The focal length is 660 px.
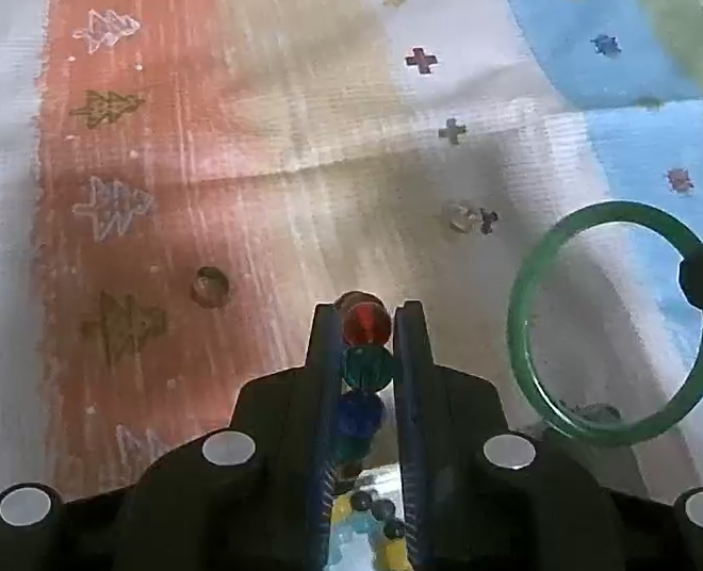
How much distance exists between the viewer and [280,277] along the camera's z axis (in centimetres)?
31.5

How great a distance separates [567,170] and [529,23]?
12.5cm

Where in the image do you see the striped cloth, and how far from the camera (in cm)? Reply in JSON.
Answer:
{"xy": [249, 62], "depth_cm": 36.8}

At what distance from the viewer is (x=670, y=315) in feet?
1.082

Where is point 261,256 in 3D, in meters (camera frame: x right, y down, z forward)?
(-0.044, -0.014, 0.319)

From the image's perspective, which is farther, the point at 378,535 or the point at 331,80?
the point at 331,80

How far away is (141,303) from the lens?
11.68 inches

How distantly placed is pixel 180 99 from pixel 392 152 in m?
0.123

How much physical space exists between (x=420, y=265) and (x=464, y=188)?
0.055 metres

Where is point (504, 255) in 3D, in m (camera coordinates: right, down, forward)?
(0.080, -0.015, 0.336)

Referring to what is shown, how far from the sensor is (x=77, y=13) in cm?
36.5

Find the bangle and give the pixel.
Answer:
(532, 307)

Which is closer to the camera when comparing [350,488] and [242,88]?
[350,488]

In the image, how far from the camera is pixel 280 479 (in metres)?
0.081

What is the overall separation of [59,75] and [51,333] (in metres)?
0.160

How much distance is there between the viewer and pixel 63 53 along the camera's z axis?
0.350m

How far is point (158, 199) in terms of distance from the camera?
0.322 metres

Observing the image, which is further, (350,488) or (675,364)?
(675,364)

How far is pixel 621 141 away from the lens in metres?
0.371
